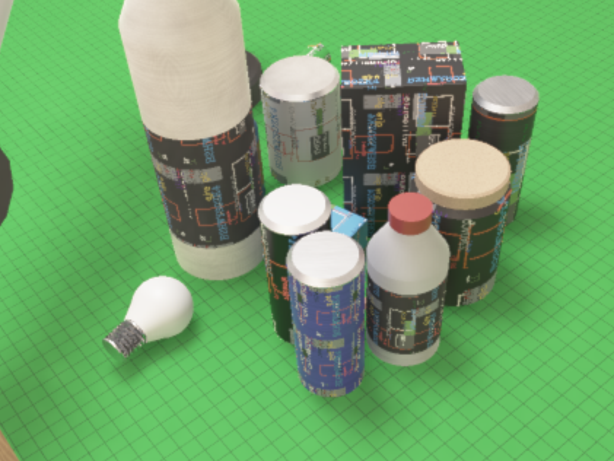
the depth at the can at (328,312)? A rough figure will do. 52 cm
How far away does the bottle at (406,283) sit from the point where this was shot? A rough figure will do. 55 cm
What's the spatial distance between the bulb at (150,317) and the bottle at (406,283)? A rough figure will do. 21 cm
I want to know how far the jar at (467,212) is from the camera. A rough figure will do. 58 cm
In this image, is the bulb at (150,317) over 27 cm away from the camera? yes
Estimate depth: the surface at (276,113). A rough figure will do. 72 cm
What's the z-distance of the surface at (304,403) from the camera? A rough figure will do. 59 cm
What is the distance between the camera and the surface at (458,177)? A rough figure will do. 59 cm
